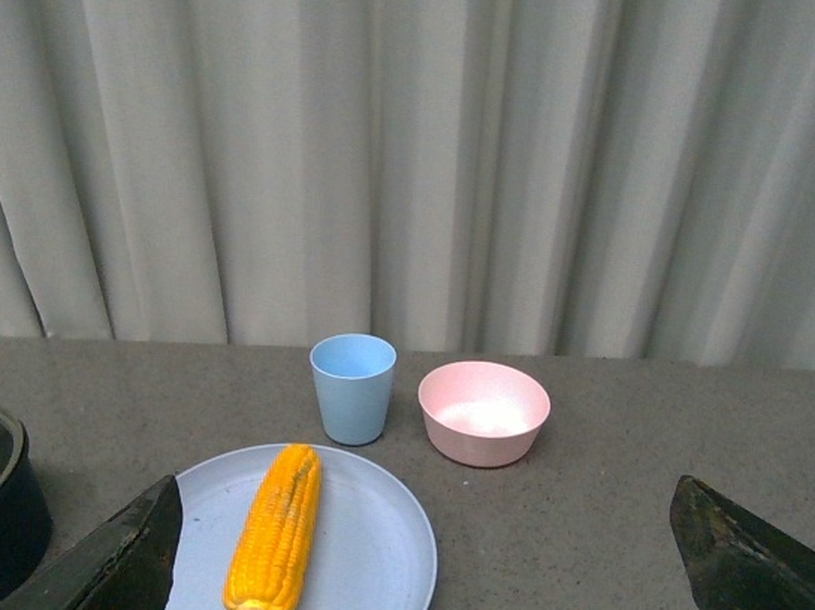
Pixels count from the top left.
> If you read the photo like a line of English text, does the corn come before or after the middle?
before
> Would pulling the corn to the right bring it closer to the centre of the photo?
yes
